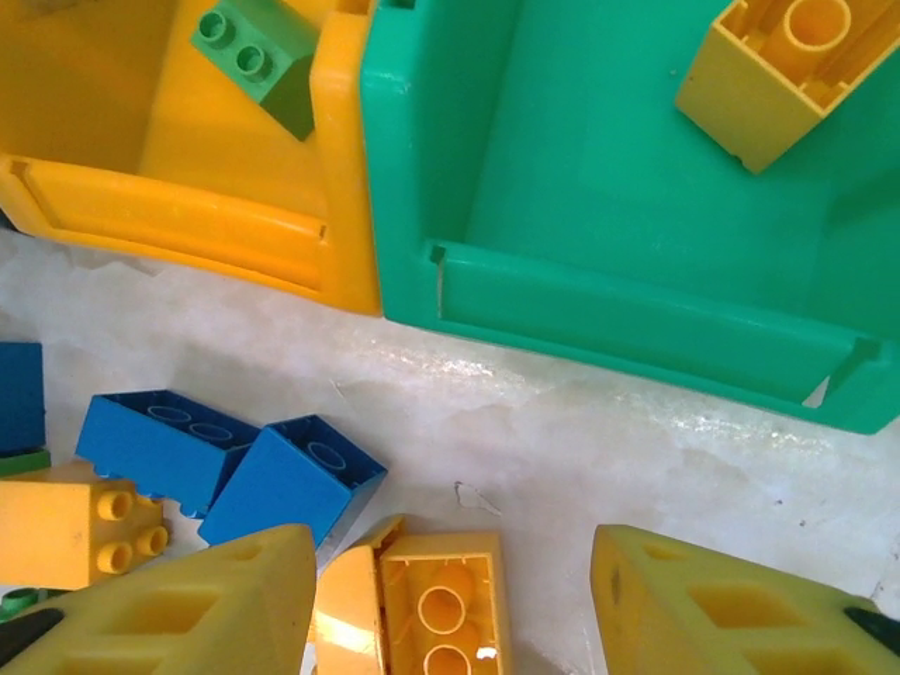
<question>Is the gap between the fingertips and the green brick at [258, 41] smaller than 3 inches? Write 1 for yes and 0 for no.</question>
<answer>0</answer>
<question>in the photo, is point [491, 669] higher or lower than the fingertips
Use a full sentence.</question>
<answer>Point [491, 669] is lower in the photo.</answer>
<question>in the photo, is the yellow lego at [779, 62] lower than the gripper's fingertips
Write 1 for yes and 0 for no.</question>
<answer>0.</answer>
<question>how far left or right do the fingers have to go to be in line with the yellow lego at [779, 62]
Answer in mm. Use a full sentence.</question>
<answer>Compared with the fingertips, the yellow lego at [779, 62] sits off to the side by 74 millimeters right.</answer>
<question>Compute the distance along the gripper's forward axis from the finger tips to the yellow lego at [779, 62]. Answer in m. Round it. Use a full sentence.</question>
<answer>Depth-wise, along the approach, the yellow lego at [779, 62] lies in front of the fingers by 0.07 meters.</answer>
